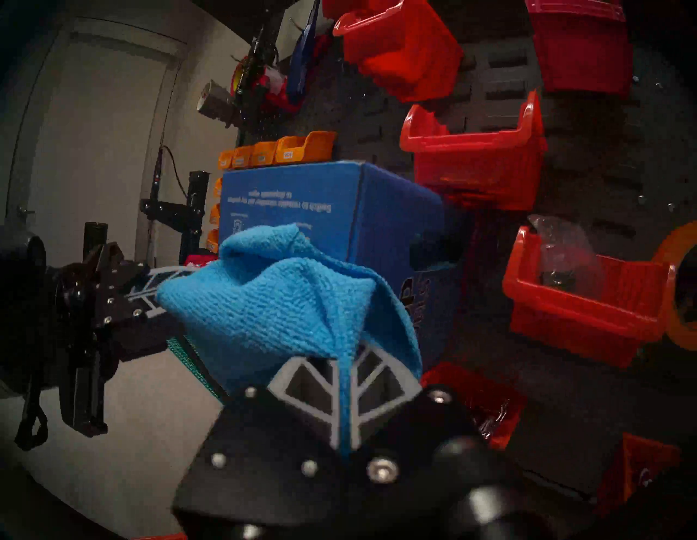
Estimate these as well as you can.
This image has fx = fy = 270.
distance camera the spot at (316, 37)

16.5in

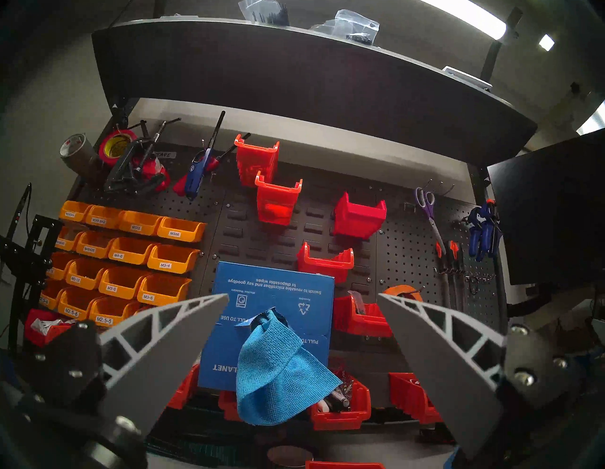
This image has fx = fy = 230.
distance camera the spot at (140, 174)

19.6in

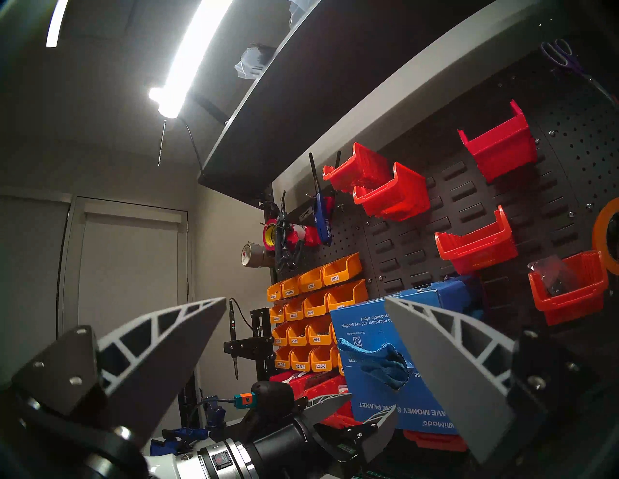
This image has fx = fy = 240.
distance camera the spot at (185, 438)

20.0in

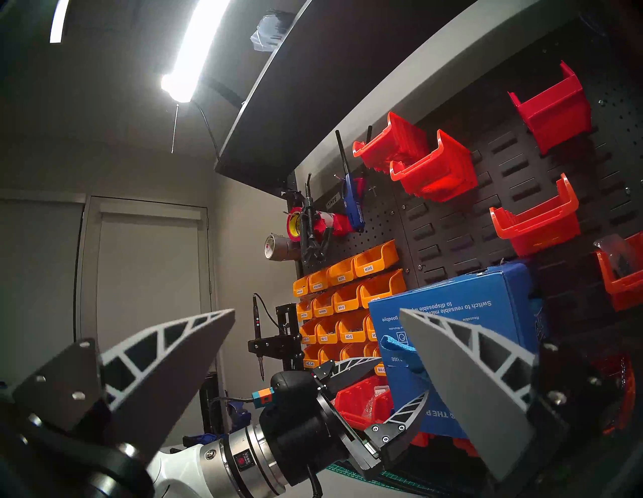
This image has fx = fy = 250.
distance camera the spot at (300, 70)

22.5in

